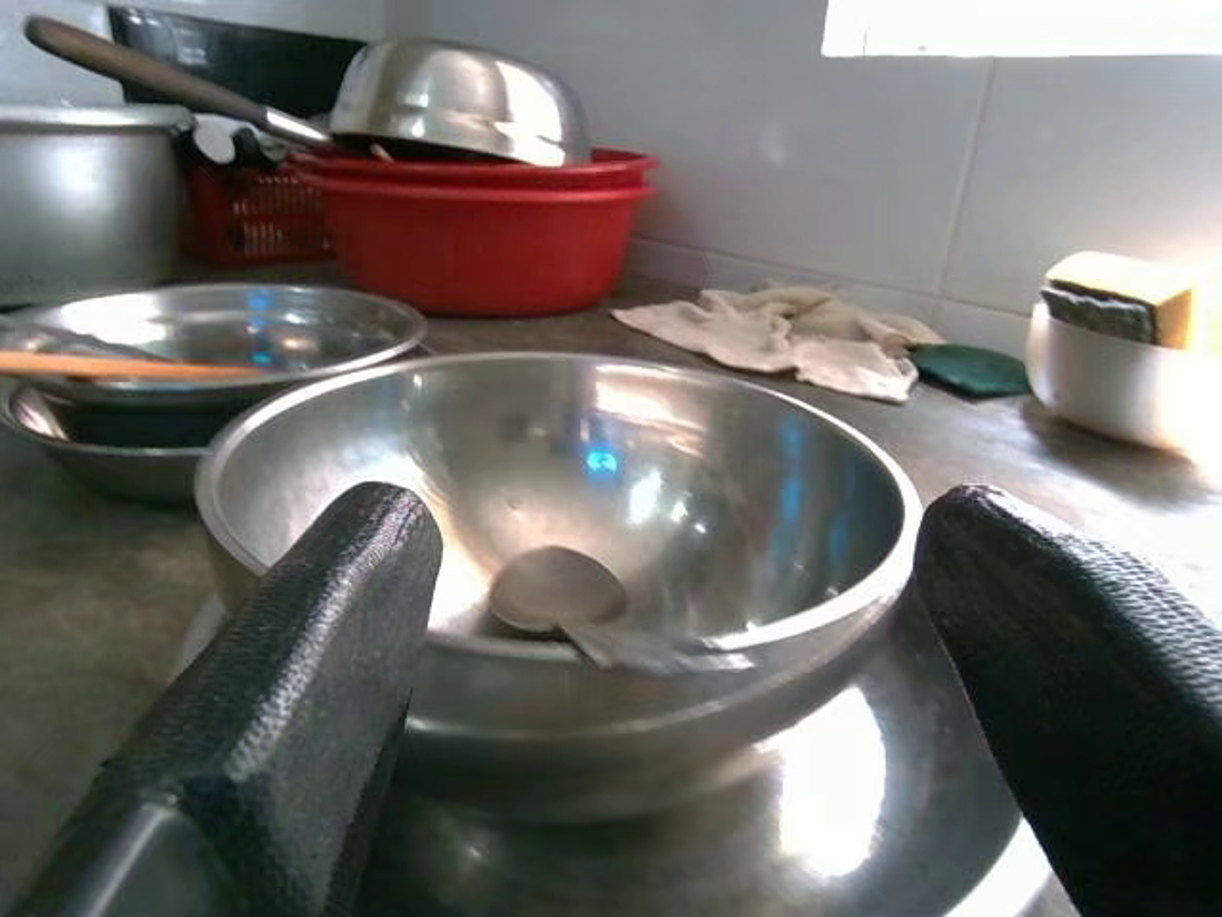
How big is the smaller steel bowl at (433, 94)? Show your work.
Physical span ≈ 17.5 cm
Edges: (344, 81), (585, 118)
Span in the image = √((585 − 344)² + (118 − 81)²) = 244 px
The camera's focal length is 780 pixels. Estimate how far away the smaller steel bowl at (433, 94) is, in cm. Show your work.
Depth = focal length × physical span / span in the image = 780 × 17.5 / 244 = 55.9 cm
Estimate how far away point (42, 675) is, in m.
0.191
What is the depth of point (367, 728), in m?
0.072
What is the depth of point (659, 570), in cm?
21.2
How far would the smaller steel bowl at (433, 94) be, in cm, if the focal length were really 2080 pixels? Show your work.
Depth = focal length × physical span / span in the image = 2080 × 17.5 / 244 = 149.2 cm
